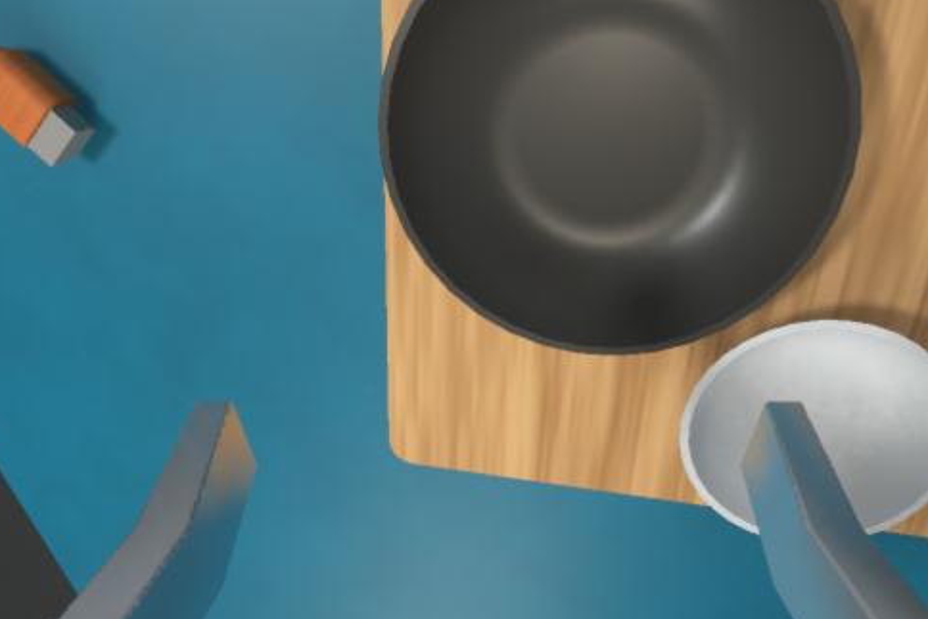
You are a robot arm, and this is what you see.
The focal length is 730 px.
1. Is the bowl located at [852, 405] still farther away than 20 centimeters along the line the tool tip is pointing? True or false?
false
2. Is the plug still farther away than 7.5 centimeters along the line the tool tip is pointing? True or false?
true
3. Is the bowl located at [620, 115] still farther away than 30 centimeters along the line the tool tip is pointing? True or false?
false
